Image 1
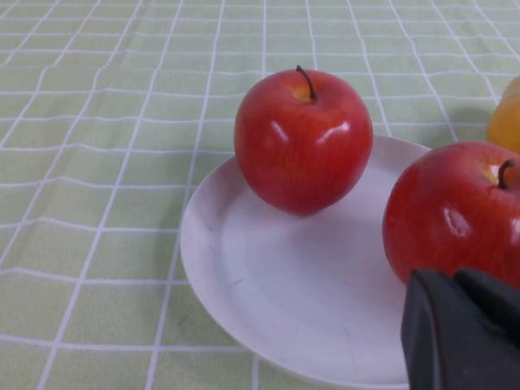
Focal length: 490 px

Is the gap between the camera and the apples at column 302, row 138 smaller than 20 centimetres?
No.

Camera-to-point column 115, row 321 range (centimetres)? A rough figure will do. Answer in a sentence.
Judging by eye, point column 115, row 321 is 25 centimetres from the camera.

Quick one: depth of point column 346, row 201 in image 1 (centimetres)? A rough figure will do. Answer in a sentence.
Seen from the camera, point column 346, row 201 in image 1 lies at a depth of 31 centimetres.

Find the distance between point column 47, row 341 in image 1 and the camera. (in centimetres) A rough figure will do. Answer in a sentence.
The camera is separated from point column 47, row 341 in image 1 by 24 centimetres.

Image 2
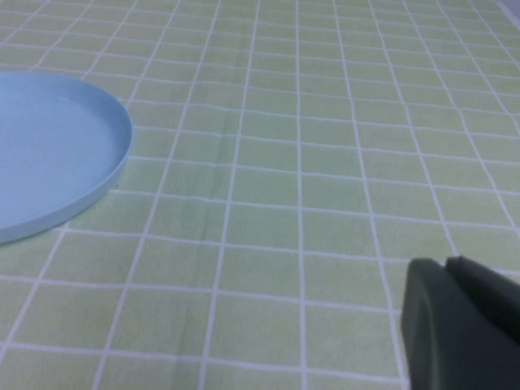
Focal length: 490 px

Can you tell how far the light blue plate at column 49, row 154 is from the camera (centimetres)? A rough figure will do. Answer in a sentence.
The light blue plate at column 49, row 154 appears at a camera distance of 38 centimetres.

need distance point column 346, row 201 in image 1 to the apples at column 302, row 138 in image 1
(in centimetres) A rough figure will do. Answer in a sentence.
Measured in 3D, the distance from point column 346, row 201 in image 1 to the apples at column 302, row 138 in image 1 is 8 centimetres.

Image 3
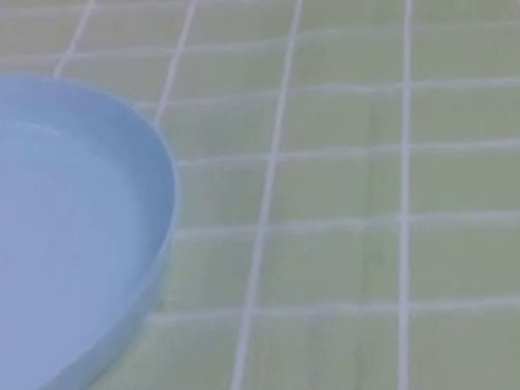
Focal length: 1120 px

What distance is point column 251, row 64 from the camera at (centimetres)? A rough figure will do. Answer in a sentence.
Looking through the camera, point column 251, row 64 is about 51 centimetres away.

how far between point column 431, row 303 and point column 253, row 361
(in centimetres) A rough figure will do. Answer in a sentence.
Measured in 3D, the distance from point column 431, row 303 to point column 253, row 361 is 6 centimetres.

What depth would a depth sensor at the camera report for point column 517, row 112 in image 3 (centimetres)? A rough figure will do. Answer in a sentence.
Along the camera's viewing axis, point column 517, row 112 in image 3 is 45 centimetres out.

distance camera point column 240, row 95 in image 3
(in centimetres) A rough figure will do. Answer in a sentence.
Point column 240, row 95 in image 3 is at a depth of 49 centimetres.

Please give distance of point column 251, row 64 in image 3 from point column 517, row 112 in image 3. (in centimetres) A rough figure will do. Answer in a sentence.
The distance of point column 251, row 64 in image 3 from point column 517, row 112 in image 3 is about 13 centimetres.

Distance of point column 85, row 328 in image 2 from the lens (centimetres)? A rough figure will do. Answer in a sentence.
The estimated depth of point column 85, row 328 in image 2 from the camera is 27 centimetres.

